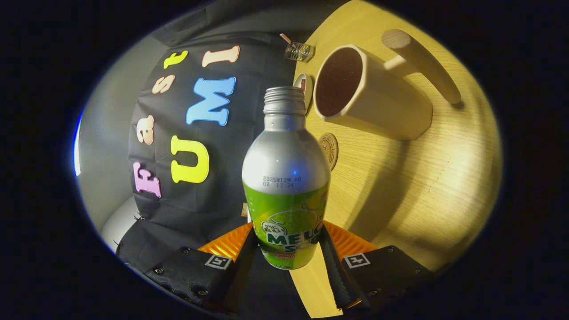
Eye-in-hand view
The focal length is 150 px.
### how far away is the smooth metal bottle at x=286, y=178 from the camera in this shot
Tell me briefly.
The smooth metal bottle at x=286, y=178 sits about 0.081 m away.

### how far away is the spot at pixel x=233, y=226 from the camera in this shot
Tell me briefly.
The spot at pixel x=233, y=226 sits about 0.825 m away.

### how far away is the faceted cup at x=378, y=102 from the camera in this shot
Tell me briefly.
The faceted cup at x=378, y=102 sits about 0.090 m away.

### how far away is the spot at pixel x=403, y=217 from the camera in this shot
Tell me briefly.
The spot at pixel x=403, y=217 sits about 0.133 m away.

